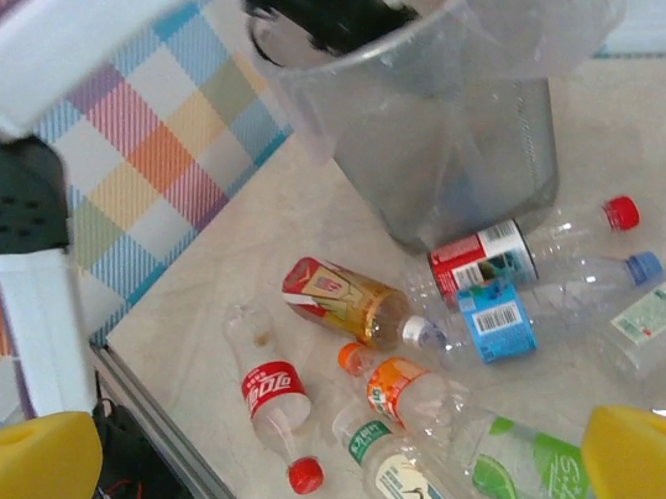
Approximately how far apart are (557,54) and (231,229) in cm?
56.6

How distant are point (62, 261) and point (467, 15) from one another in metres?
0.346

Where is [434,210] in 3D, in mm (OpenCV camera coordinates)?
(100, -38, 481)

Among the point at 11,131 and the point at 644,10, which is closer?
the point at 11,131

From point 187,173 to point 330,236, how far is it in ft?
1.107

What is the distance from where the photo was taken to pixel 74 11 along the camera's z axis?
307 millimetres

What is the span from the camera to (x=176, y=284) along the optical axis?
30.69 inches

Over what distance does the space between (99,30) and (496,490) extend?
0.414m

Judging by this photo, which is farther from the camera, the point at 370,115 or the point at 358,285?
the point at 358,285

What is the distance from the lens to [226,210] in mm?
853

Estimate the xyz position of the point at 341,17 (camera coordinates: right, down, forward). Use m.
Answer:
(0.006, -0.171, 0.358)

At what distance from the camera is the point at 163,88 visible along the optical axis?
0.797 metres

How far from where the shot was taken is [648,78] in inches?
23.03

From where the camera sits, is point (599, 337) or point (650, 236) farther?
point (650, 236)

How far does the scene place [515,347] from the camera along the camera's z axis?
0.410 metres

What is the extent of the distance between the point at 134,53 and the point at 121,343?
0.453 meters

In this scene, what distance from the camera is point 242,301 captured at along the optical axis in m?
0.675

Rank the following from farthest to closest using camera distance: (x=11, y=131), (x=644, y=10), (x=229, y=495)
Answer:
1. (x=644, y=10)
2. (x=229, y=495)
3. (x=11, y=131)

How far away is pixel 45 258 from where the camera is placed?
1.187ft

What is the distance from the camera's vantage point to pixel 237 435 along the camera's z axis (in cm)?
53.7

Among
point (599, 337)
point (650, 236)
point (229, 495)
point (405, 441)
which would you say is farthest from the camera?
point (229, 495)

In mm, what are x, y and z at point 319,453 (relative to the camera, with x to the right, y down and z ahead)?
(-13, 202, 476)

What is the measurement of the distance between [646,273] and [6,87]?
1.606ft
